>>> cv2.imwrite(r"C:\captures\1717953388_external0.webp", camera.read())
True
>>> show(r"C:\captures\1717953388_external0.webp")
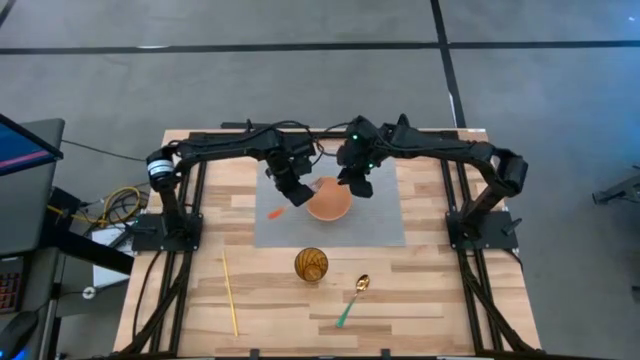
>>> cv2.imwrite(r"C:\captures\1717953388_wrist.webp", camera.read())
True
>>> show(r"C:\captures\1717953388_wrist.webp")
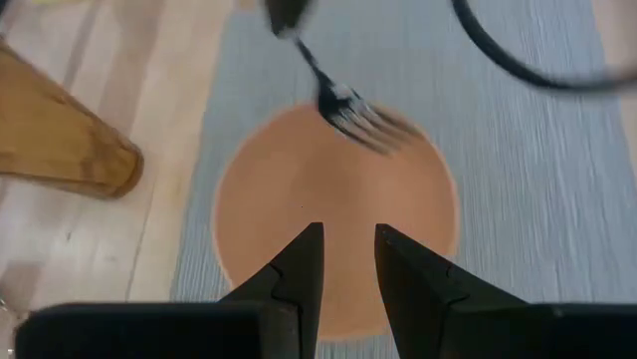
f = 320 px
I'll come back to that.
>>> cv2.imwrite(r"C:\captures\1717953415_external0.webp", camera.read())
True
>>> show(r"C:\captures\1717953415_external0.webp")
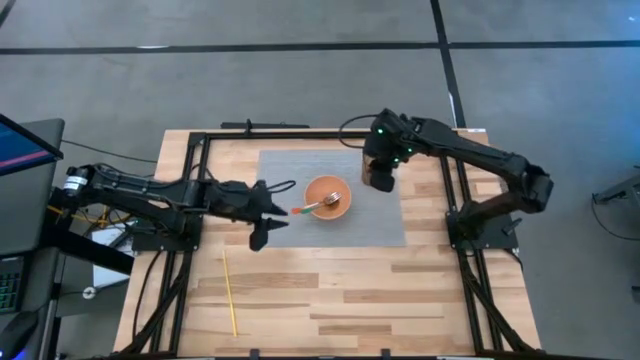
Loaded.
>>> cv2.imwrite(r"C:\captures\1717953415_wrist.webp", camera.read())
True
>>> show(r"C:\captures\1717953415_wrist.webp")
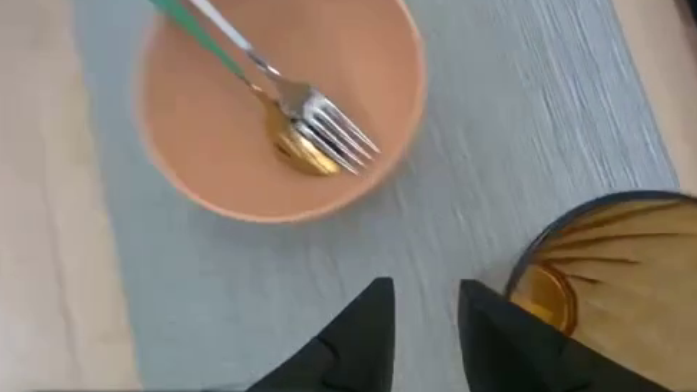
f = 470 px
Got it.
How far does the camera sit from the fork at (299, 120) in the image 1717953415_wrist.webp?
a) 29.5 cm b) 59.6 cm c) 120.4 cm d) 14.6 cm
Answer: a
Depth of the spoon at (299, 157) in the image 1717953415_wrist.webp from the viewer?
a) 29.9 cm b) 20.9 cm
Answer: a
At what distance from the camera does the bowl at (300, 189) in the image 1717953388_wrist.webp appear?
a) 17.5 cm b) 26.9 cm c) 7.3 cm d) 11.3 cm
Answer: b
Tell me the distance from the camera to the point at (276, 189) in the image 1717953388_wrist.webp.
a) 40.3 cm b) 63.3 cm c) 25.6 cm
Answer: c
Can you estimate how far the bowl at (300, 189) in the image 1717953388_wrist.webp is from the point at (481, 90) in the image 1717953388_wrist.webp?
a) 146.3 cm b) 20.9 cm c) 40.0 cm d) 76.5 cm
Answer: b
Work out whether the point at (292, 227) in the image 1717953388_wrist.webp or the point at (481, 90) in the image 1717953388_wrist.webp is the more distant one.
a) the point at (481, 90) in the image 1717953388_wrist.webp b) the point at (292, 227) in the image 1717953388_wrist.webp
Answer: a
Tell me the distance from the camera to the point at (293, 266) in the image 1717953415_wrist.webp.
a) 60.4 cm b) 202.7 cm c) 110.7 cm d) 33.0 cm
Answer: d
